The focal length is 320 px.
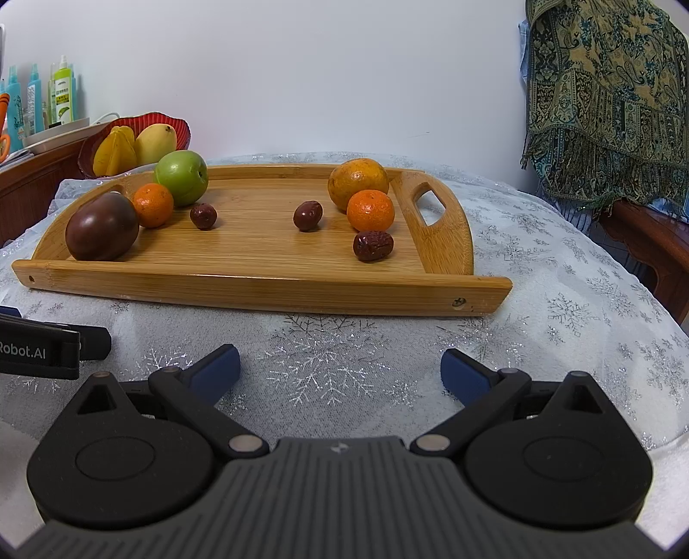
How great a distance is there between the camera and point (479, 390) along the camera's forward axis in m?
0.10

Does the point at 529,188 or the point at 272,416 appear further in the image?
the point at 529,188

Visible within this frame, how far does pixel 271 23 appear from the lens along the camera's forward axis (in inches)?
20.05

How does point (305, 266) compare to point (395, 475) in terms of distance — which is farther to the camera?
point (305, 266)

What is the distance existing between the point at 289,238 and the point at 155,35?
717mm

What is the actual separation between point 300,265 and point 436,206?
0.19 metres

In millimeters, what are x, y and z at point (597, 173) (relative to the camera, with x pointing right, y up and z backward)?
(536, 213, -491)

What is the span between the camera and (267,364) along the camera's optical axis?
0.15 metres

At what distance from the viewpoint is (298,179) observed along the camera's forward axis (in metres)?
0.38

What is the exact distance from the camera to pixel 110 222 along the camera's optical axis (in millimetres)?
186

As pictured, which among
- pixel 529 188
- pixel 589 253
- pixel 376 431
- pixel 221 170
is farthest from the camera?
pixel 529 188

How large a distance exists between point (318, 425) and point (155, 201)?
0.23 m

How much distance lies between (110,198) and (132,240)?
0.04 m

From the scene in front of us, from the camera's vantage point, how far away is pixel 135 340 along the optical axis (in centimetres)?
15.6

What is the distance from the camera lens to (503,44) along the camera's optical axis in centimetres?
50.0

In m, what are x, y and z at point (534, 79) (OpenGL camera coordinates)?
(0.412, 0.419, -0.502)

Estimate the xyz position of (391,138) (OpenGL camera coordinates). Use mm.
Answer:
(105, 291, -638)

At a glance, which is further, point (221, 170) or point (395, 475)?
point (221, 170)

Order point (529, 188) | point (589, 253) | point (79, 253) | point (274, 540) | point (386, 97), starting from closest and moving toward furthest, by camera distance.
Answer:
point (274, 540) < point (79, 253) < point (589, 253) < point (386, 97) < point (529, 188)

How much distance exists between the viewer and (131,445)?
1.78 inches

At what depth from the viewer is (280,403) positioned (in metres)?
0.13

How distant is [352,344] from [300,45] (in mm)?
640

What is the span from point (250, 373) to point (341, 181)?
175 millimetres
